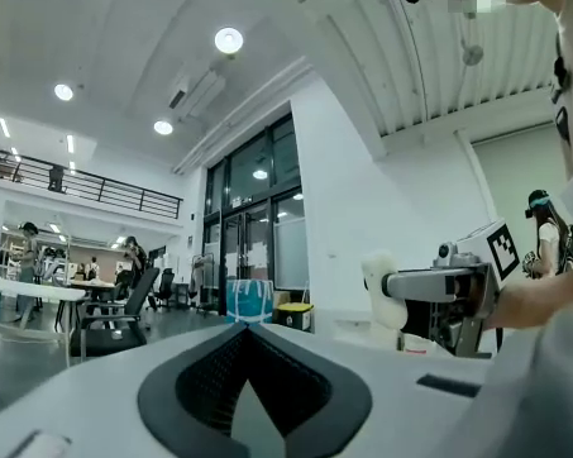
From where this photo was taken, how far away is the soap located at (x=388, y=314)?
19 cm.

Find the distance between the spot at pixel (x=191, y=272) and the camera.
465 cm.

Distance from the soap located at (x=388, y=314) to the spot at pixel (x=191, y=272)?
529 cm.

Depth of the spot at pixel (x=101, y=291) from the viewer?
175 cm.

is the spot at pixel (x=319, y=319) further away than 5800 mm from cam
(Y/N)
N.

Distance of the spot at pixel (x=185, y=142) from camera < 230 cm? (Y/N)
N.

